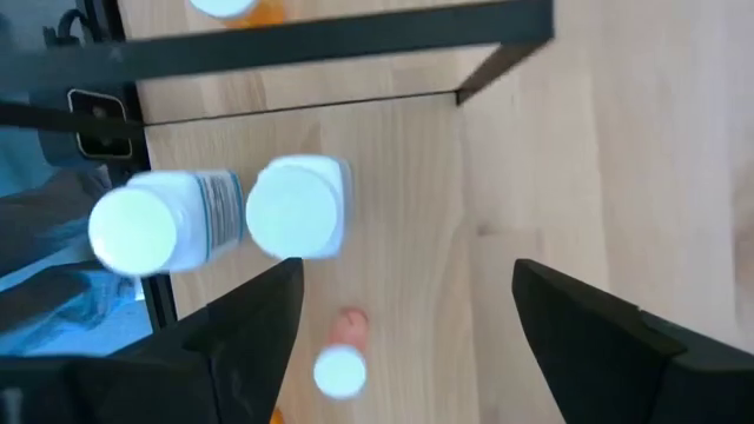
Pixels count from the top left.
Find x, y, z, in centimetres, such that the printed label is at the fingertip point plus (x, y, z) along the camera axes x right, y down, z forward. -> -9.7, -3.3, 10.2
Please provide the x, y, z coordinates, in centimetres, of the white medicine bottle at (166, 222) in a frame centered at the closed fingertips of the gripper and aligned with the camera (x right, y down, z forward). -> -10.0, -1.3, 5.4
